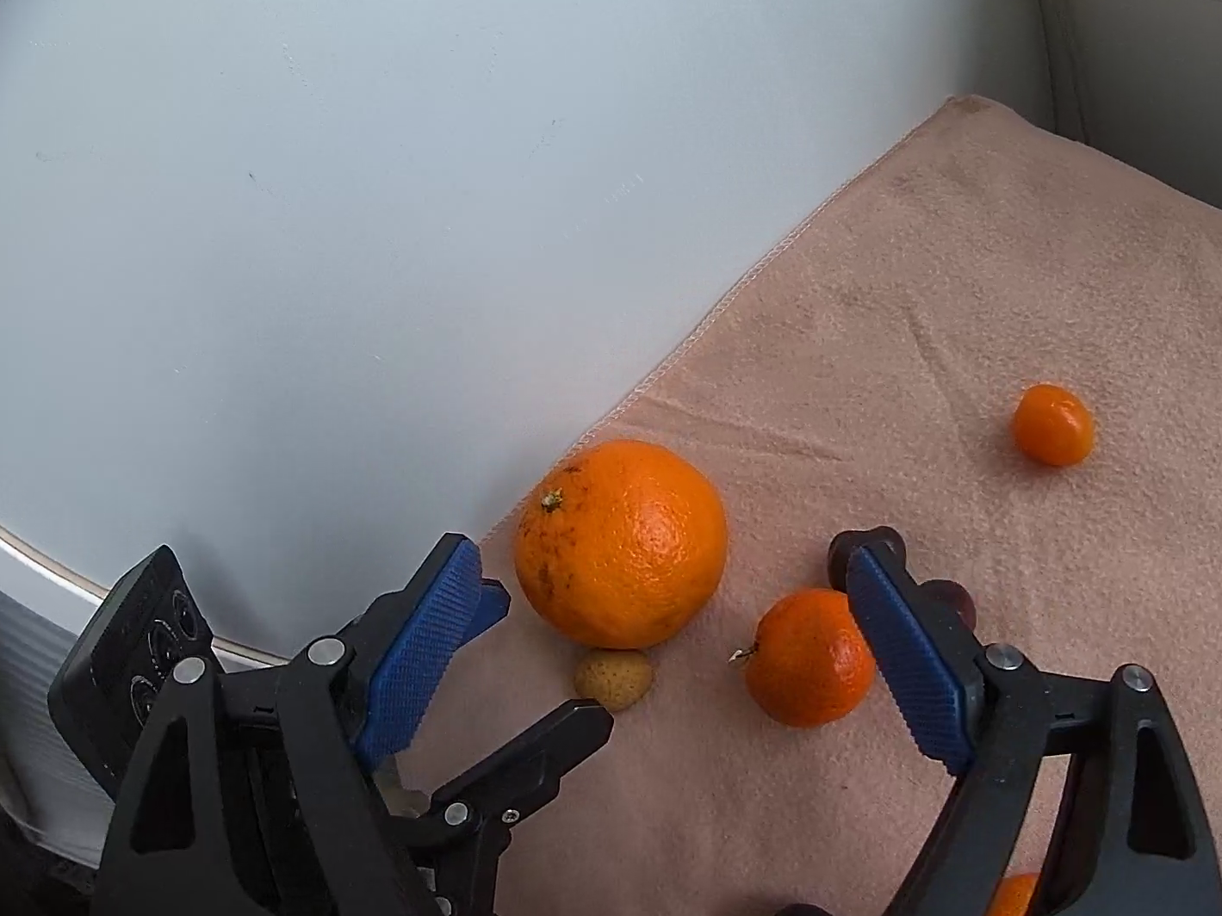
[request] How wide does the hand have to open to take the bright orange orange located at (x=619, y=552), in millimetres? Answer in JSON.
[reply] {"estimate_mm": 66}
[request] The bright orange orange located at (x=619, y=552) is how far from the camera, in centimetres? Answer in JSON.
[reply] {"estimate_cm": 14.9}
